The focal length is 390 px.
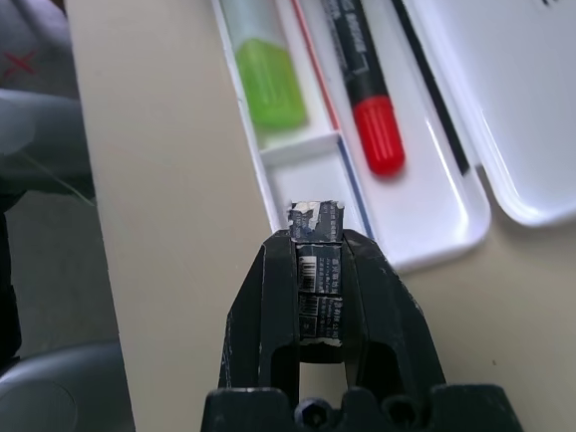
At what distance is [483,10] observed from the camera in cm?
15.4

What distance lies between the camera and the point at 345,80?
17.8cm

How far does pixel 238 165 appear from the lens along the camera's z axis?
179 mm

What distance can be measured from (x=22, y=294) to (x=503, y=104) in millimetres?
1116

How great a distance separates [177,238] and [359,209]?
3.13 inches

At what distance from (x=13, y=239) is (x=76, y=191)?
0.789m

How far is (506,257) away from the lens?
16.3cm

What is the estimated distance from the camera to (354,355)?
0.285ft

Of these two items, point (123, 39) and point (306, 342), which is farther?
point (123, 39)

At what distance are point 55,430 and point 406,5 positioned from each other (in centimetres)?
34.7

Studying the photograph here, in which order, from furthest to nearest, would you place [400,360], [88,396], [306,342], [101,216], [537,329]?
[88,396] > [101,216] > [537,329] > [306,342] > [400,360]

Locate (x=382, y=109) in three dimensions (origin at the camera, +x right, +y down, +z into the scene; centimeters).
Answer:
(4.0, -4.5, 16.8)

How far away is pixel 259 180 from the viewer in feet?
0.570

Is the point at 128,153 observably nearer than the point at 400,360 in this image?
No

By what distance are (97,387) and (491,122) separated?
32.4 centimetres

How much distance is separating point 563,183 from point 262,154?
0.114 metres

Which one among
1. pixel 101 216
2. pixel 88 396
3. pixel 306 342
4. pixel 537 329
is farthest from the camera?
pixel 88 396

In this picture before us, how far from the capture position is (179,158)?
181 mm

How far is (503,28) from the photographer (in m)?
0.147

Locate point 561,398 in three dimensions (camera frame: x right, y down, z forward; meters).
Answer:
(0.103, 0.069, 0.146)

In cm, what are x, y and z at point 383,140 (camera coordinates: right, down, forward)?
(4.0, -3.1, 16.5)

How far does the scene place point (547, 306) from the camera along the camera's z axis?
15.6cm
